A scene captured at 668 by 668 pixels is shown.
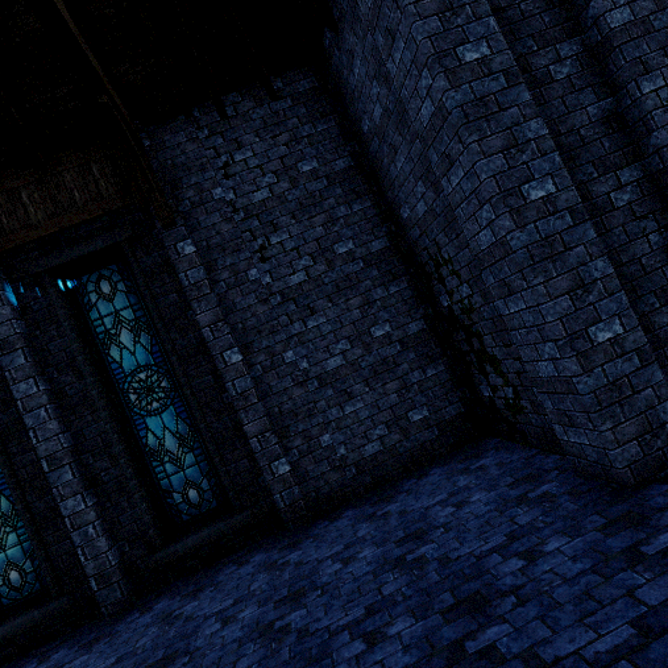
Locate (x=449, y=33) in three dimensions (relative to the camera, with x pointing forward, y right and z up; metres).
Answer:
(4.21, 1.12, 2.91)

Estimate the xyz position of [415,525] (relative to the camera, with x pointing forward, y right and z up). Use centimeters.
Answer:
(504, 98, -231)

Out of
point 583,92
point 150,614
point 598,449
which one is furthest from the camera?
point 150,614

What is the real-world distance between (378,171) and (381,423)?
4200mm

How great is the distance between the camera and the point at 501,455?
239 inches

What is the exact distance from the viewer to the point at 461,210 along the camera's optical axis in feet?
15.4

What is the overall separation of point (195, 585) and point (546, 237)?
254 inches

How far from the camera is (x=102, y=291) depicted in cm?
718

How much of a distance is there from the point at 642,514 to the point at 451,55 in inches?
176

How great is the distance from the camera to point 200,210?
23.2ft

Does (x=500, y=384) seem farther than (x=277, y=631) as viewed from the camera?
Yes

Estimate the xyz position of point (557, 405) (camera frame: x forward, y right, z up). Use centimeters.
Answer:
(444, 234, -75)

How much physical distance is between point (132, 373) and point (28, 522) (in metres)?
2.70

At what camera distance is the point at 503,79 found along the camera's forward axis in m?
4.22

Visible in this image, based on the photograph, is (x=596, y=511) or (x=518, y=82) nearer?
(x=596, y=511)

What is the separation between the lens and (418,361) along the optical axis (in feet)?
23.6

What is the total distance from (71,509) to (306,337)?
4.46 metres

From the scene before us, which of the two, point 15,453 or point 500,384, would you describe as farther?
point 15,453

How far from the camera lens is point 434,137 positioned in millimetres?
4631

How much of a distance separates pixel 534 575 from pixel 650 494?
4.46 ft

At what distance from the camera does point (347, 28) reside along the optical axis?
6.16 metres

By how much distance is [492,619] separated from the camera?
3.06 m

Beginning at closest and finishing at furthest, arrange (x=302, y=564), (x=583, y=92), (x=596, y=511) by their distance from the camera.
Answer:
(x=596, y=511) → (x=583, y=92) → (x=302, y=564)
